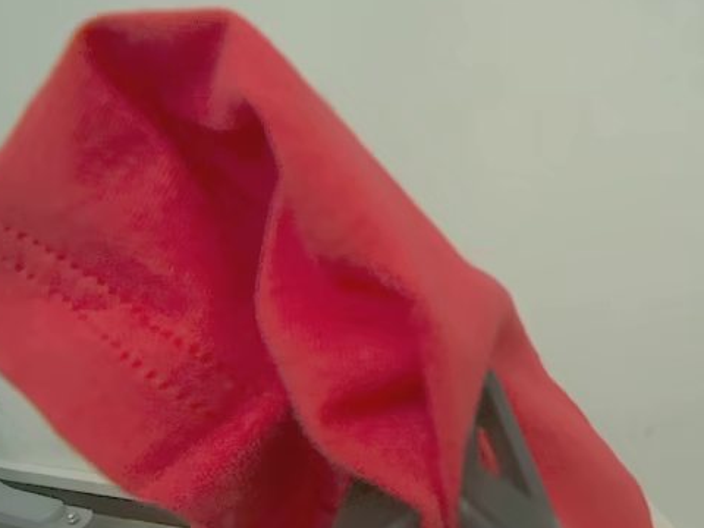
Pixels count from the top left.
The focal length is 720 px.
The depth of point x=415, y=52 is 53 cm.
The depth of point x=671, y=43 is 44 cm.
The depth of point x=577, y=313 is 55 cm.
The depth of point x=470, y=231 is 56 cm.
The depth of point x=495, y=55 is 50 cm.
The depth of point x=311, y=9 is 56 cm.
